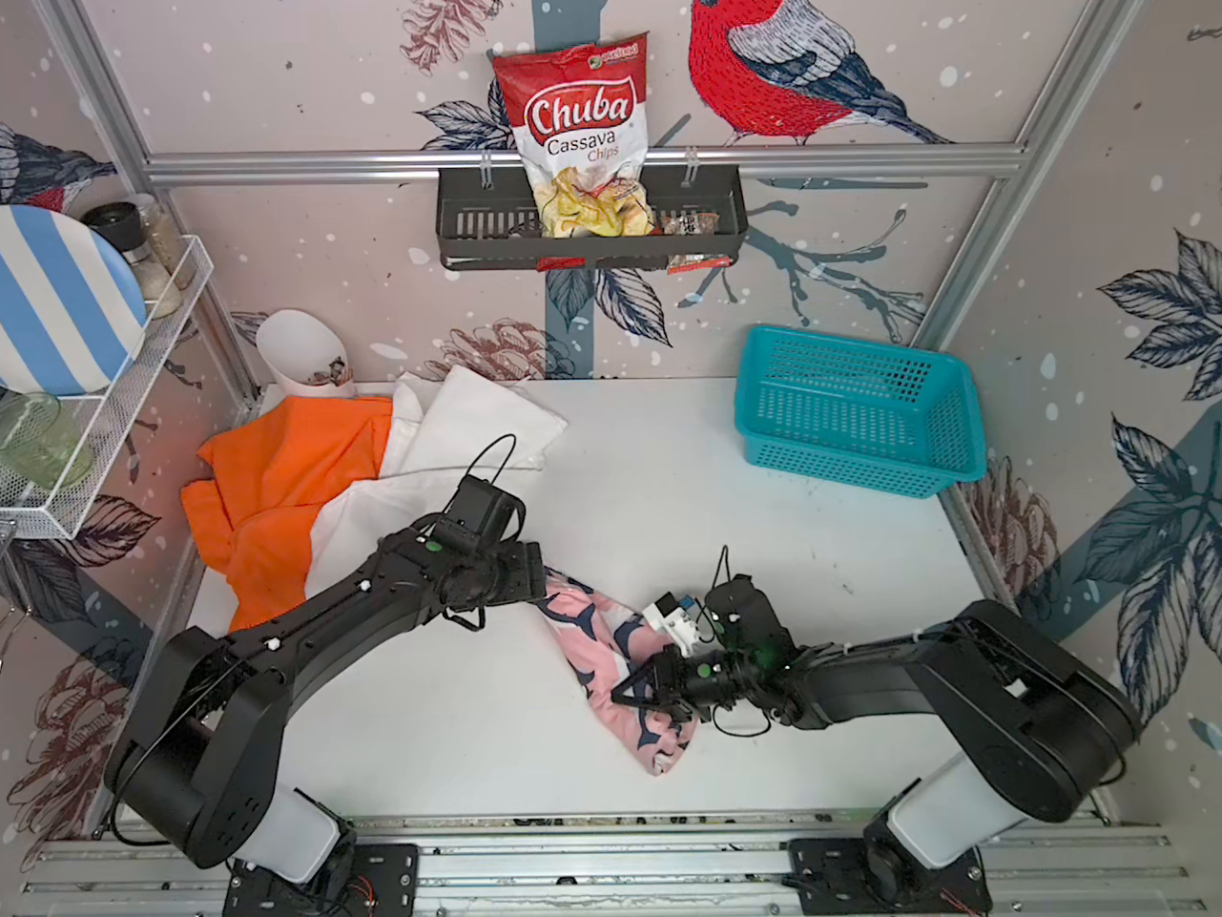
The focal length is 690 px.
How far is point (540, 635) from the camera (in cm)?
91.2
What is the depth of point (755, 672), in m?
0.743
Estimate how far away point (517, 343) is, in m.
1.235
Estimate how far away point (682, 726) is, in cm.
82.5
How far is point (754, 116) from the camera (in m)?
0.945
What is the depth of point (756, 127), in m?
0.956
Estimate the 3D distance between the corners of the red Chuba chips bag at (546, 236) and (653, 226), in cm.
14.0
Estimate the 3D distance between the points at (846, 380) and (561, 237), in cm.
60.3
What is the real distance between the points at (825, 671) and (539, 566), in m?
0.320
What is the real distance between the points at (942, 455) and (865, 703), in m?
0.619
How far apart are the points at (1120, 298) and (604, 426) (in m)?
0.689
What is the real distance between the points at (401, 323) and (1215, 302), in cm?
105.0
